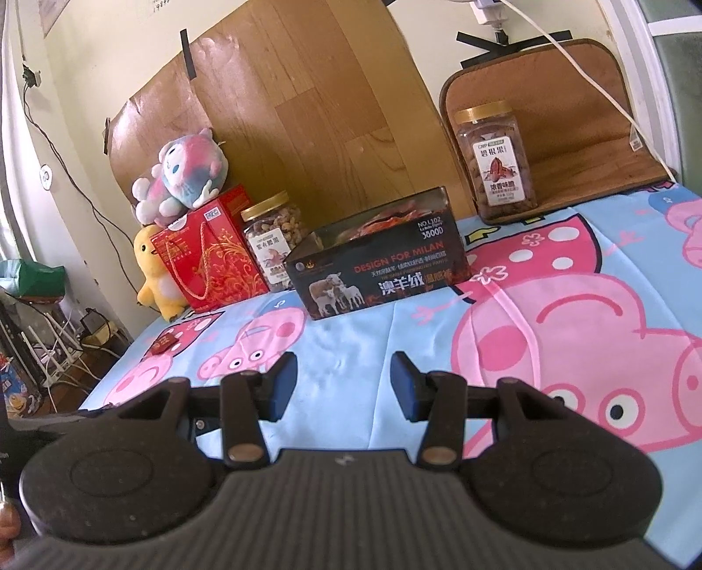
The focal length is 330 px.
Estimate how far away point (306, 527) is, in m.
0.04
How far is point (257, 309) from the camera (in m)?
0.52
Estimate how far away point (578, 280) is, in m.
0.24
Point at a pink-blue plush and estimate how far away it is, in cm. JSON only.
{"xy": [193, 161], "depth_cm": 51.6}
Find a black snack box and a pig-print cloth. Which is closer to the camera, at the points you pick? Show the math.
Black snack box: pixel (400, 248), depth ≈ 33.3 cm
Pig-print cloth: pixel (581, 301), depth ≈ 22.1 cm
Comparison: 22.1 < 33.3
Answer: pig-print cloth
